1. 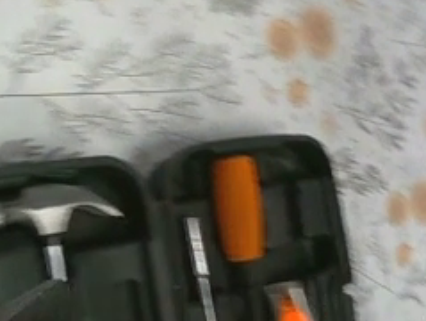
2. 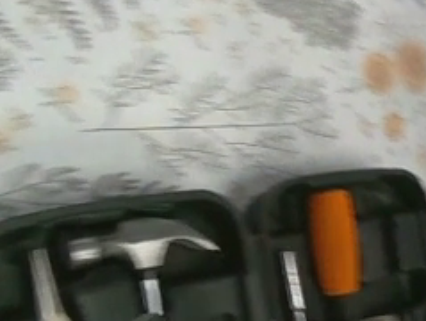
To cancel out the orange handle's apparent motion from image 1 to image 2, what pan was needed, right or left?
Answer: right
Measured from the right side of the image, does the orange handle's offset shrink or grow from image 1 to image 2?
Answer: shrink
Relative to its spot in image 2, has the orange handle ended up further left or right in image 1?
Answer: left
